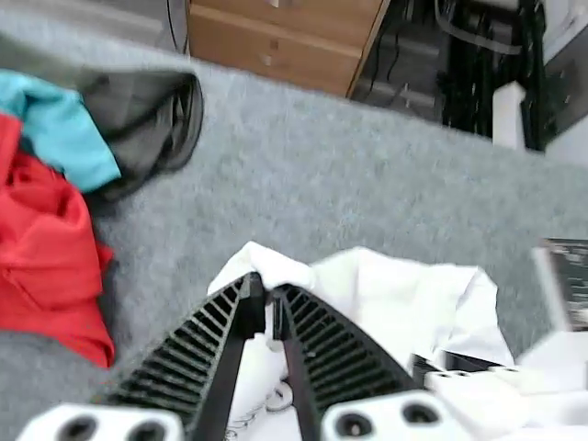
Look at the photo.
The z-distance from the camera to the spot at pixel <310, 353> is 9.6 cm.
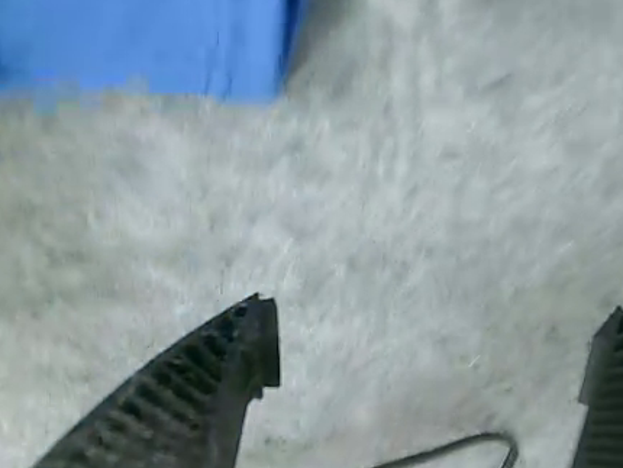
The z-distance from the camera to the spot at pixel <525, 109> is 17.9 cm.
